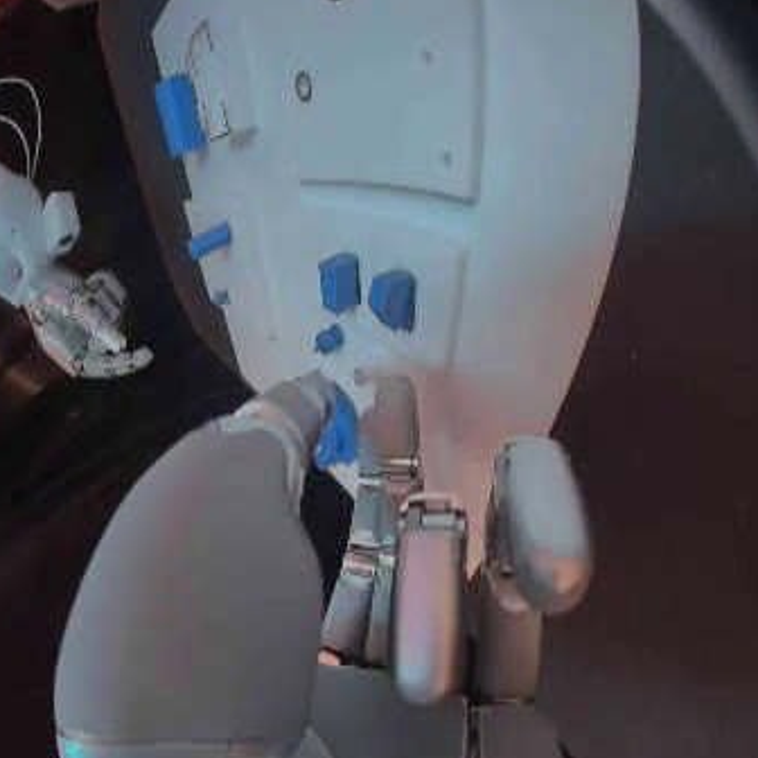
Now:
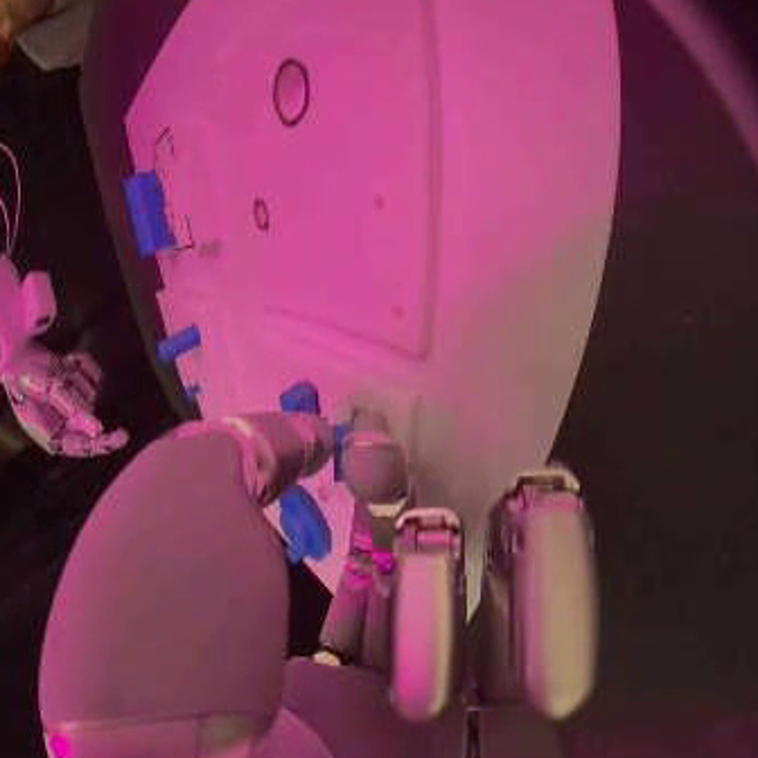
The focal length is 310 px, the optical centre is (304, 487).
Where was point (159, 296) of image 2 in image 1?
[185, 204]
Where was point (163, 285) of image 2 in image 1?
[189, 191]
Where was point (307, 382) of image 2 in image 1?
[346, 252]
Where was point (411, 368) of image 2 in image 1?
[459, 221]
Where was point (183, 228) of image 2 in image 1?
[219, 116]
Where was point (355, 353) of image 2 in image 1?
[399, 211]
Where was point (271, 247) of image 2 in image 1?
[313, 116]
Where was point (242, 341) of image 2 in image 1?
[276, 226]
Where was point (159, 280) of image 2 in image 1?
[184, 187]
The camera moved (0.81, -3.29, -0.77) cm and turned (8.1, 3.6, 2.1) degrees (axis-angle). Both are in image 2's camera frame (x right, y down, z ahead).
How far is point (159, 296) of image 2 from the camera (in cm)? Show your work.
In image 1: (185, 204)
Lens distortion: too large to triangulate
Depth by eye ~ 31.7 cm
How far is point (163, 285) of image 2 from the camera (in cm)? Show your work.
In image 1: (189, 191)
Lens distortion: too large to triangulate
Depth by eye ~ 29.4 cm
